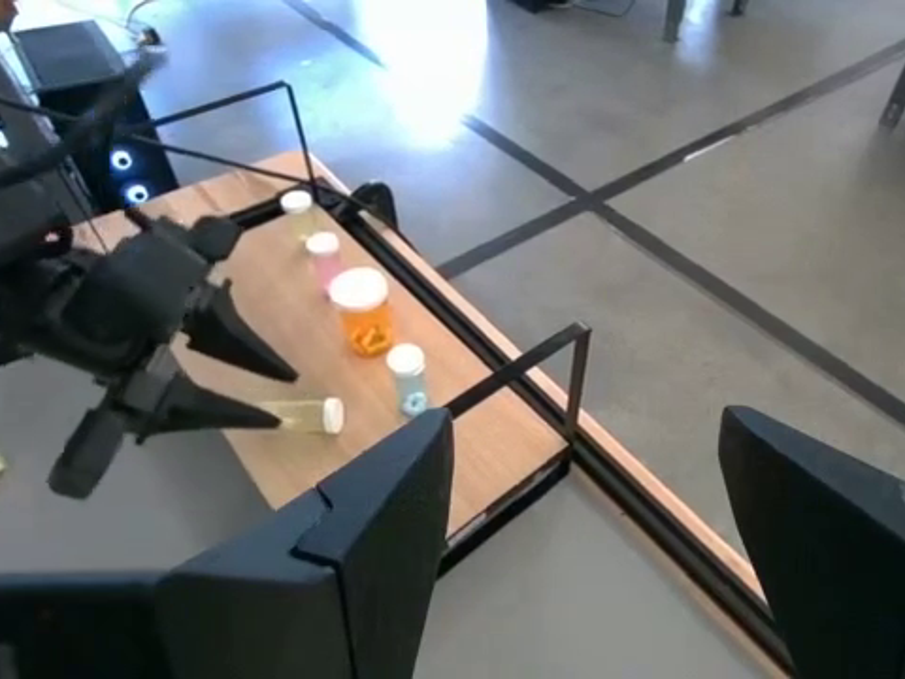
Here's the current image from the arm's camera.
Prompt: How far should you strafe to line up with the thin yellow-green medicine bottle at pixel (302, 414) (millimeters)? Roughly is fine.
Response: left 199

Prompt: What's the z-distance of the thin yellow-green medicine bottle at pixel (302, 414) from the camera (millimeters)? Roughly is fine. Leave out the unit.
Response: 478

